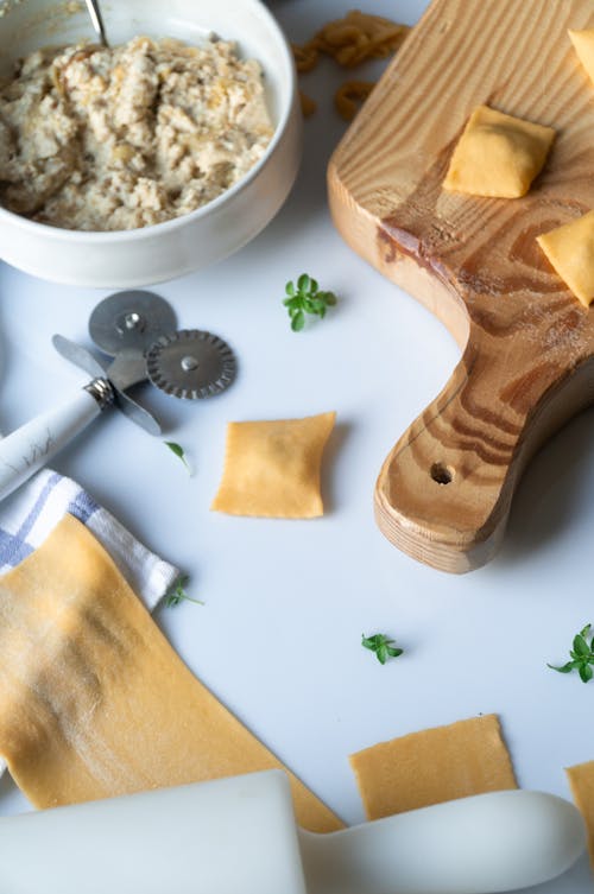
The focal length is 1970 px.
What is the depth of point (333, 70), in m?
0.937
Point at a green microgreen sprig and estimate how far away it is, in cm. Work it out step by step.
Position in the image: (307, 300)
Edge pixels: (291, 328), (318, 289)
Span in pixels = sqrt((318 - 291)^2 + (328 - 289)^2) = 47 px
Real span: about 2.1 cm
Depth = focal length * real span / span in pixels = 1970 * 2.1 / 47 = 88.0 cm
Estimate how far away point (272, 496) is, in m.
0.809
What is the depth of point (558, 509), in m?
0.806
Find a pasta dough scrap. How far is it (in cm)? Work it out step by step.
Position in the image: (434, 767)
Edge pixels: (359, 785), (506, 749)
Span in pixels = sqrt((506 - 359)^2 + (785 - 749)^2) = 151 px
Real span: about 5.8 cm
Depth = focal length * real span / span in pixels = 1970 * 5.8 / 151 = 75.7 cm
